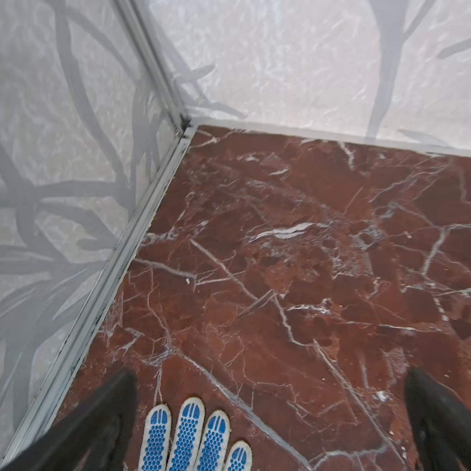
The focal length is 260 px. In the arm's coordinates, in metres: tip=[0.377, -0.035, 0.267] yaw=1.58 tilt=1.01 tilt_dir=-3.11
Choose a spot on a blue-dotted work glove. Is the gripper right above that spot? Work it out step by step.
Blue-dotted work glove: at (192, 436)
Going straight down, the gripper lands at: (283, 397)
Gap right in the image ≈ -0.102 m
Gap up in the image ≈ -0.034 m
Image right, in the arm's axes = (cos(yaw), sin(yaw)) = (cos(1.58), sin(1.58)) = (-0.009, 1.000)
Image up, in the arm's axes = (-sin(yaw), cos(yaw)) = (-1.000, -0.009)
Move = gap right * image right + gap up * image up = -0.102 * (-0.009, 1.000) + (-0.034) * (-1.000, -0.009) = (0.035, -0.102) m
Target = tip + move = (0.377, -0.035) + (0.035, -0.102) = (0.412, -0.137) m
Length of the move = sqrt(0.035^2 + (-0.102)^2) = 0.108 m
Lined up (within 0.02 m)? 0.108 >= 0.02, so no
